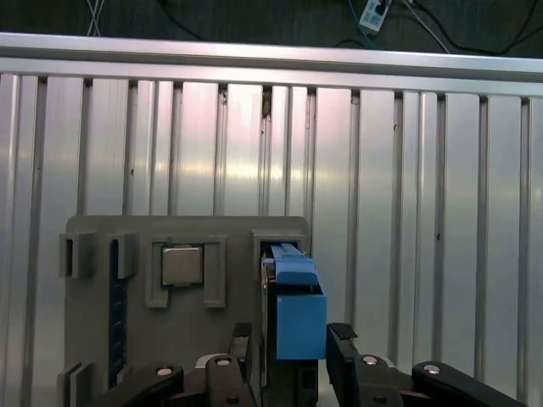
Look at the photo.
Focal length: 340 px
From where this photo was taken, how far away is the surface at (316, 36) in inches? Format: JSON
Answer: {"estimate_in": 45.8}
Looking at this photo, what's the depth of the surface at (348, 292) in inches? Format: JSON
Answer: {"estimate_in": 11.8}
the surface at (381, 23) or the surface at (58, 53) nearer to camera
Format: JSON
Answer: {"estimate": "surface at (58, 53)"}
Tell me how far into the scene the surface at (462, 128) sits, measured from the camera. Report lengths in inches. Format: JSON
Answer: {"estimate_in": 12.1}
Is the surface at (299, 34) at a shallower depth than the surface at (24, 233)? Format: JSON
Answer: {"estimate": false}
